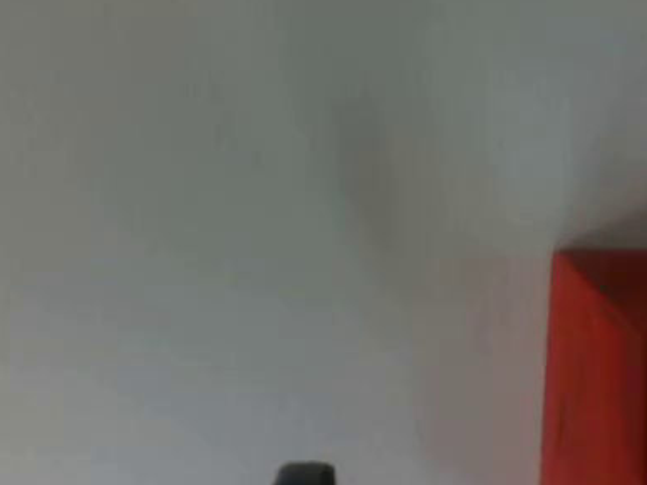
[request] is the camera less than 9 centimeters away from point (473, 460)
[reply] No
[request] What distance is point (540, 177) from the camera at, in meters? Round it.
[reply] 0.17 meters.
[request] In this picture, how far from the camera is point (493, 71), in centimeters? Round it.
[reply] Around 17 centimeters.
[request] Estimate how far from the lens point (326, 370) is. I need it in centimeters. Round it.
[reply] 18 centimeters or so.
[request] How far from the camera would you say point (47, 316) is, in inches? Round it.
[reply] It's 7 inches away.
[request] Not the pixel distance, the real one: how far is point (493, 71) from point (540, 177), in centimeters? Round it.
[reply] My estimate is 2 centimeters.
